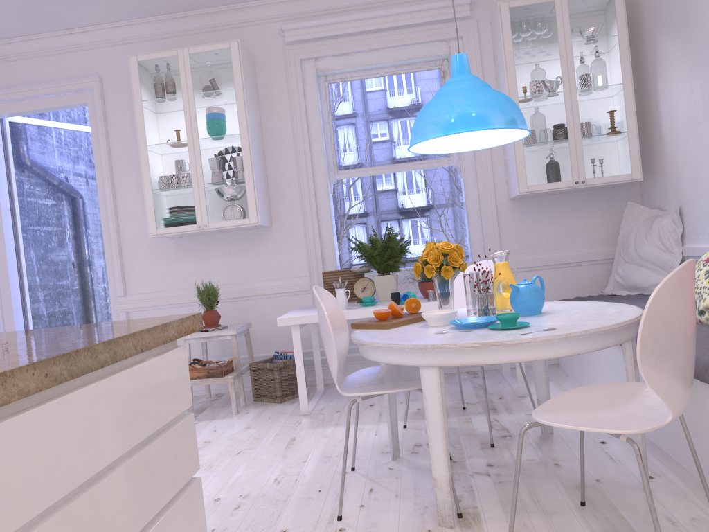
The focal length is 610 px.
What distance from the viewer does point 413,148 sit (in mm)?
2974

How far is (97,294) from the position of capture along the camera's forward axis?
5.81m

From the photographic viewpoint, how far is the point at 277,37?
4688 mm

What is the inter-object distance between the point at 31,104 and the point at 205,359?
2.52 metres

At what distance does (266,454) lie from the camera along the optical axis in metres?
3.09

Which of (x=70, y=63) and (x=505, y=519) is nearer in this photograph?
(x=505, y=519)

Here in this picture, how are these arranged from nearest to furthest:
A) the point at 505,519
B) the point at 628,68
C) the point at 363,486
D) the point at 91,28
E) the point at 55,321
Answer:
the point at 505,519, the point at 363,486, the point at 628,68, the point at 91,28, the point at 55,321

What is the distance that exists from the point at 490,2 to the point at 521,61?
702 mm

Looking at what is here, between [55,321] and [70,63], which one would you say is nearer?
[70,63]

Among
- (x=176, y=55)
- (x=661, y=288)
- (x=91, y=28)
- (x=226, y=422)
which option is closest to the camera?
(x=661, y=288)

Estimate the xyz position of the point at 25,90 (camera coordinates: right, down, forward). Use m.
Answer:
(-2.60, -1.39, 4.86)

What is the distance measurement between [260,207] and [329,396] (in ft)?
4.68

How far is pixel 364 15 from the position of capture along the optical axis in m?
4.50

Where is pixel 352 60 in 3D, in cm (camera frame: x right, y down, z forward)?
(-1, -156, 468)

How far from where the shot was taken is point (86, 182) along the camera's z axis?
581 centimetres

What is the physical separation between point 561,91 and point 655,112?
63cm

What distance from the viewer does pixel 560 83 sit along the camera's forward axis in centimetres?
412

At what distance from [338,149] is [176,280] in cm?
163

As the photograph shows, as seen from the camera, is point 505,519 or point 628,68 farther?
point 628,68

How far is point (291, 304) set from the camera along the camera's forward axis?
4736mm

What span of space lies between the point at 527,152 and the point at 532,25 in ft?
2.78

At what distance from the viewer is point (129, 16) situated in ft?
15.3

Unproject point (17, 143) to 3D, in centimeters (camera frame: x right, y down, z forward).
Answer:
(-288, -105, 526)
